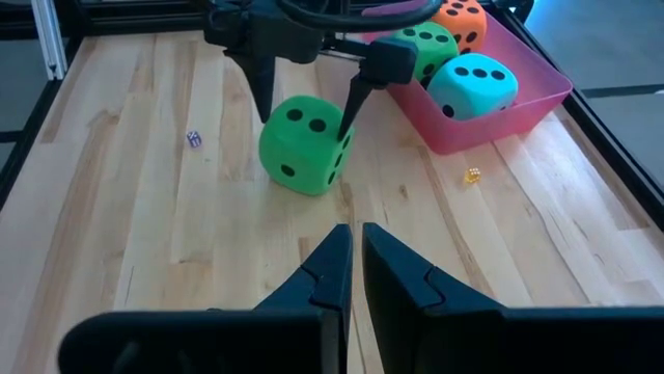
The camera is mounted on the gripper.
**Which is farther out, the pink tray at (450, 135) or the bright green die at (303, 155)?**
the pink tray

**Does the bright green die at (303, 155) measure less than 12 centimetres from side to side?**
yep

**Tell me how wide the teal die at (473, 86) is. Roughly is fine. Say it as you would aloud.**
nine centimetres

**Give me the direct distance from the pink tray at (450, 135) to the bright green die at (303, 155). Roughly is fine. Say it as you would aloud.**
eighteen centimetres

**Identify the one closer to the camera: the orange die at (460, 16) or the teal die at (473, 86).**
the teal die

